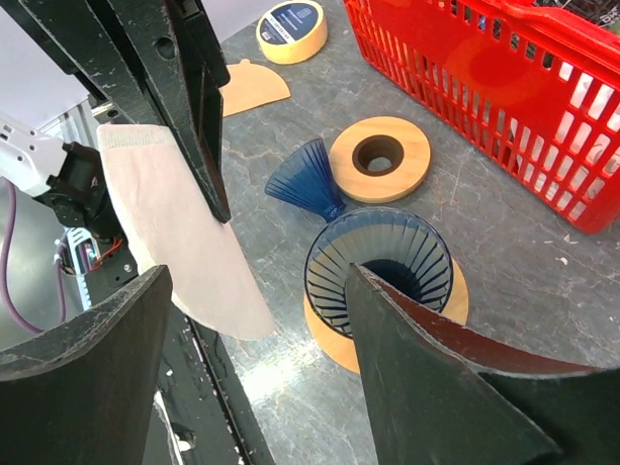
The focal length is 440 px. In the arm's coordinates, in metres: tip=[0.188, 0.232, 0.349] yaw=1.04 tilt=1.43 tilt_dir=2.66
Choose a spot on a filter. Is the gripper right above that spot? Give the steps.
Filter: at (379, 238)
Going straight down, the gripper lands at: (362, 408)
Gap right in the image ≈ 0.042 m
Gap up in the image ≈ 0.094 m
Image right, in the arm's axes = (cos(yaw), sin(yaw)) = (cos(1.04), sin(1.04)) = (0.506, 0.862)
Image up, in the arm's axes = (-sin(yaw), cos(yaw)) = (-0.862, 0.506)
Move = gap right * image right + gap up * image up = 0.042 * (0.506, 0.862) + 0.094 * (-0.862, 0.506) = (-0.060, 0.084) m
Target = tip + move = (0.188, 0.232) + (-0.060, 0.084) = (0.128, 0.316) m
Distance to move = sqrt((-0.060)^2 + 0.084^2) = 0.103 m
Lined up (within 0.02 m)? 0.103 >= 0.02, so no
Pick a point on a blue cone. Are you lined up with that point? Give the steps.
Blue cone: at (301, 184)
Going straight down, the gripper lands at: (362, 408)
Gap right in the image ≈ -0.035 m
Gap up in the image ≈ 0.236 m
Image right, in the arm's axes = (cos(yaw), sin(yaw)) = (cos(1.04), sin(1.04)) = (0.506, 0.862)
Image up, in the arm's axes = (-sin(yaw), cos(yaw)) = (-0.862, 0.506)
Move = gap right * image right + gap up * image up = -0.035 * (0.506, 0.862) + 0.236 * (-0.862, 0.506) = (-0.221, 0.089) m
Target = tip + move = (0.188, 0.232) + (-0.221, 0.089) = (-0.033, 0.321) m
Distance to move = sqrt((-0.221)^2 + 0.089^2) = 0.238 m
Lined up (within 0.02 m)? 0.238 >= 0.02, so no
